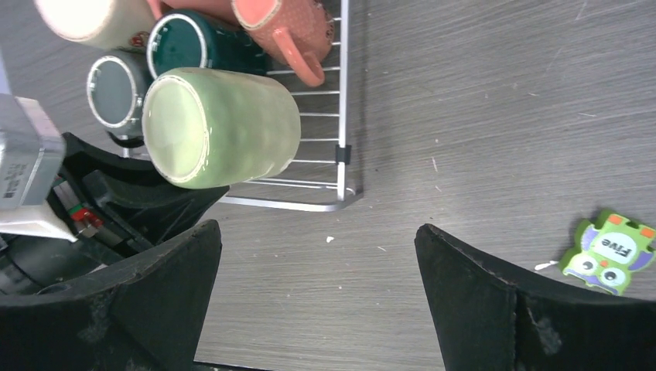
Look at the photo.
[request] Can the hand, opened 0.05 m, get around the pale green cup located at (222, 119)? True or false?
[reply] False
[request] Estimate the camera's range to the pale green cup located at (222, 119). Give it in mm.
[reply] 207 mm
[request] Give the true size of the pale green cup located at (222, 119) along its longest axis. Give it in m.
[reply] 0.113 m
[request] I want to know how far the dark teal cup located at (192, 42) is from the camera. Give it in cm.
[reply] 29.3 cm
